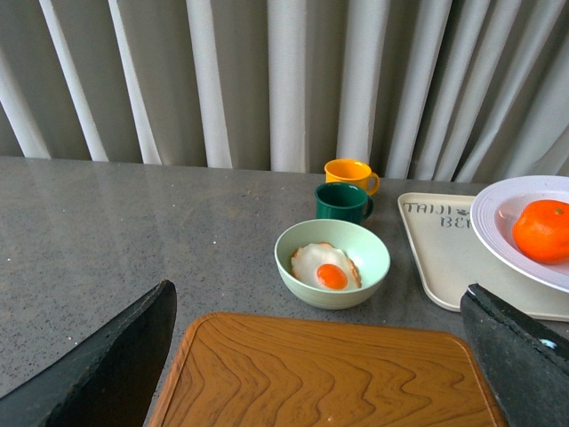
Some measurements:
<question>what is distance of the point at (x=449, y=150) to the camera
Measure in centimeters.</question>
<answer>63.8 cm.</answer>
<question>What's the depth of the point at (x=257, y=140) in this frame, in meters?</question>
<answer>0.714 m.</answer>
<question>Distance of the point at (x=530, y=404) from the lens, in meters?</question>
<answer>0.074 m.</answer>
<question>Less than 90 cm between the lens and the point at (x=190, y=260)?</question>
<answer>Yes.</answer>
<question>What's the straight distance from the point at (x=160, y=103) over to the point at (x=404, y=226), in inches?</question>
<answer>18.9 in.</answer>
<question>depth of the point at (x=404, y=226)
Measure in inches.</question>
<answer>20.9 in.</answer>
